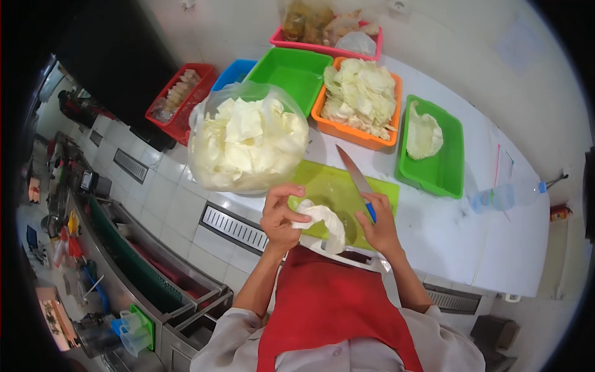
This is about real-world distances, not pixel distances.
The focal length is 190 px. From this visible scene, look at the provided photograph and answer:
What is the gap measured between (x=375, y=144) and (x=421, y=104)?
0.778ft

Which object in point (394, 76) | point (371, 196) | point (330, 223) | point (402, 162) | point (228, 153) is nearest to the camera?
point (330, 223)

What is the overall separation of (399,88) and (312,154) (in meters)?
0.379

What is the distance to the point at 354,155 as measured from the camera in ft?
1.848

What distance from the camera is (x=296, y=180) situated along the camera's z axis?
1.764 ft

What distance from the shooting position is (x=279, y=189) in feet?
0.940

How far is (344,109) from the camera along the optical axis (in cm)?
42.5

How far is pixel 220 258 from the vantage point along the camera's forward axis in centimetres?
150.2

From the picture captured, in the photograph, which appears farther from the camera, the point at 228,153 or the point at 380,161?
the point at 380,161

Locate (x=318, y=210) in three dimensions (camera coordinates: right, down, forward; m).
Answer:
(0.017, 0.024, 0.300)

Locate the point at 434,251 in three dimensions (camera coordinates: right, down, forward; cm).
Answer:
(39.8, 17.7, 48.4)

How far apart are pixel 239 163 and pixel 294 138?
0.404 feet

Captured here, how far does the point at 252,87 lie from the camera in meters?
0.359

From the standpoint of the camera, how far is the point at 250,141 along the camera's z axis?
1.164ft

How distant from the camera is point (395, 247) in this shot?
371mm

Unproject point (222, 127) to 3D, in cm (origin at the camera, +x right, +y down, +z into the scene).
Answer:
(-18.3, -14.5, 35.9)

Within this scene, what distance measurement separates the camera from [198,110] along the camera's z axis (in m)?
0.277

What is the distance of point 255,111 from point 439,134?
0.518m

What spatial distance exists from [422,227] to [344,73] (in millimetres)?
495

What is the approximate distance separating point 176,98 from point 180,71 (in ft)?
1.050

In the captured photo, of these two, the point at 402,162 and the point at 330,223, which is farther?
the point at 402,162

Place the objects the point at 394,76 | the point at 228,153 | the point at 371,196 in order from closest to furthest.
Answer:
1. the point at 228,153
2. the point at 371,196
3. the point at 394,76

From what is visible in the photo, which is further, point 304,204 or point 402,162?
point 402,162
